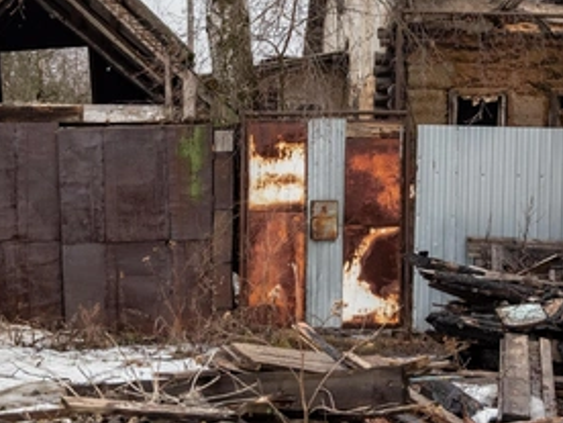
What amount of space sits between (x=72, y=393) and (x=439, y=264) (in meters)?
4.30

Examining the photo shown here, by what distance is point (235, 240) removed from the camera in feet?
34.5

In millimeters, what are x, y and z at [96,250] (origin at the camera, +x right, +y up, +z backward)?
(-1906, -387, -10332)

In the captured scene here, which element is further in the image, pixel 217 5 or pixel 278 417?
pixel 217 5

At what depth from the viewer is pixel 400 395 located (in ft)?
21.0

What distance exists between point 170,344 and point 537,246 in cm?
394

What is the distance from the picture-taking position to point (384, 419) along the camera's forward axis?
6.70 metres

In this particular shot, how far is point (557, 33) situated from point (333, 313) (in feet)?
14.9

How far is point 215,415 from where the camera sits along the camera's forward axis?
5.45 meters

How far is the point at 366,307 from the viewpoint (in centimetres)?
1043

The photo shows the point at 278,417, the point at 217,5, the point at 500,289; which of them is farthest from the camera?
the point at 217,5

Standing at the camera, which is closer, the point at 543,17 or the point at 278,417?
the point at 278,417

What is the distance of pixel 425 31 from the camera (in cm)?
1155

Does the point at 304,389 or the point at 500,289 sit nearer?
the point at 304,389

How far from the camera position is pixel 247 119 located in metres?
10.3

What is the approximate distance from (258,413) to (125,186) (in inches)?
196

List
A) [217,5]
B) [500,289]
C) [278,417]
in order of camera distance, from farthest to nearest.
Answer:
[217,5], [500,289], [278,417]

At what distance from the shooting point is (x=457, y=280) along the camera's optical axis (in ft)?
29.4

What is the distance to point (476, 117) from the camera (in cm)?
1256

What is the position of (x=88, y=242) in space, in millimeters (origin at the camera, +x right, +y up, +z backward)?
(-1988, -302, -10317)

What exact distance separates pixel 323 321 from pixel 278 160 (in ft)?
5.89

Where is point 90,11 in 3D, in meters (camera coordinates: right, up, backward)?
(-2.16, 2.28, -11.01)

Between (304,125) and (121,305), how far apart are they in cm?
269
